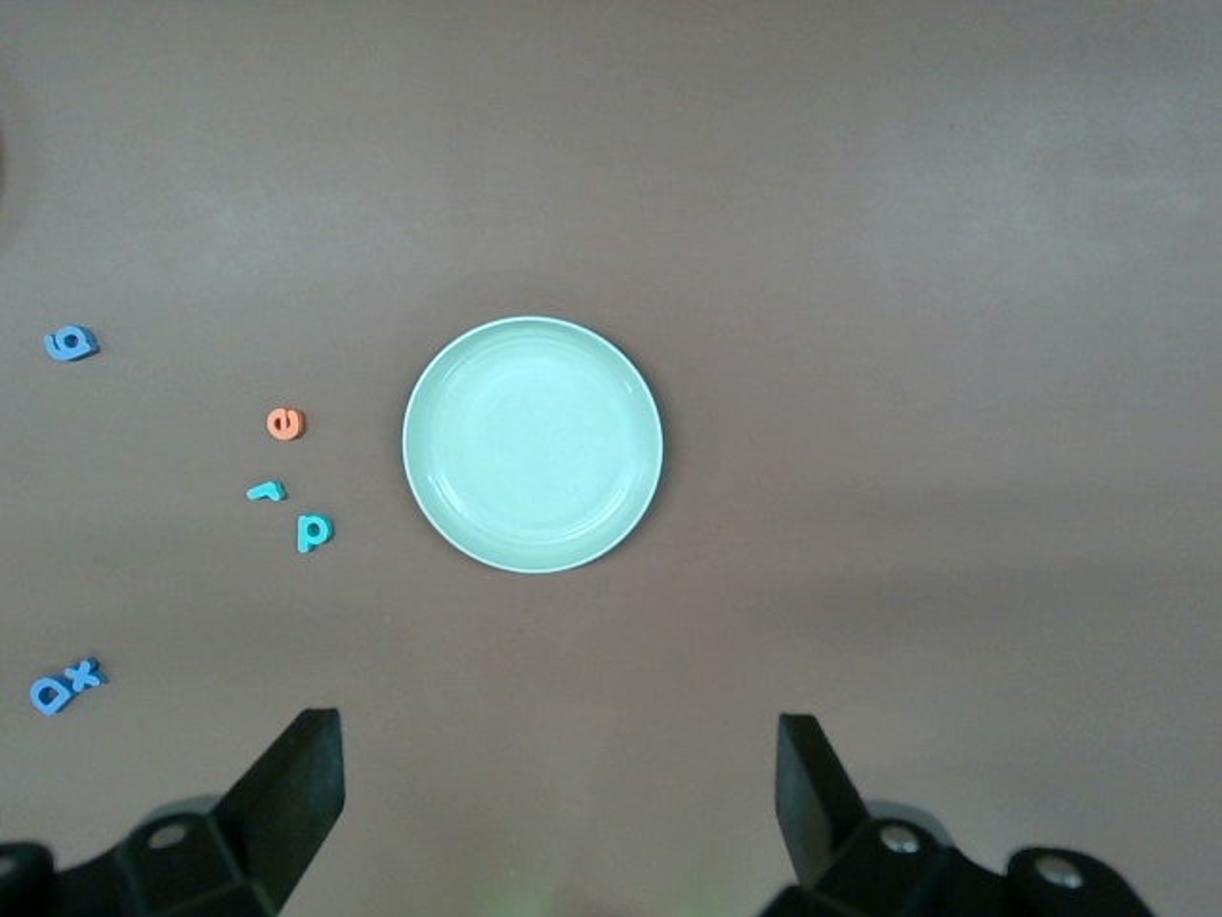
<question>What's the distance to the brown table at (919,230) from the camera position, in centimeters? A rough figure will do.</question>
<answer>56 centimeters</answer>
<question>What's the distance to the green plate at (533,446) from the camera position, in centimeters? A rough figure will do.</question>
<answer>59 centimeters</answer>
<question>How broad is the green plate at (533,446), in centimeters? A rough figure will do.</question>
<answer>20 centimeters</answer>
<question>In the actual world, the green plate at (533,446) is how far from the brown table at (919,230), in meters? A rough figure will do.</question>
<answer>0.34 meters</answer>
